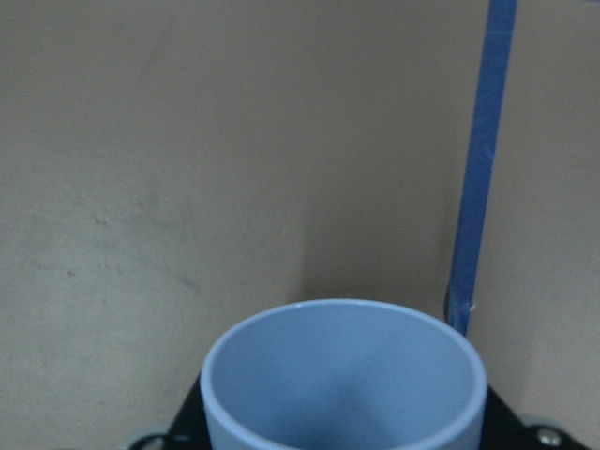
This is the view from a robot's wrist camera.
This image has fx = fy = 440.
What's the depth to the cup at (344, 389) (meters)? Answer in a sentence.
It's roughly 0.158 metres from the lens.

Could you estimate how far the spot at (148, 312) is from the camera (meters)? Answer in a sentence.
I'd say 0.178 metres.

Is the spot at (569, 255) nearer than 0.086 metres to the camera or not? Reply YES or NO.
NO

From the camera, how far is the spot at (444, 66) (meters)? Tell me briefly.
About 0.158 metres from the camera.

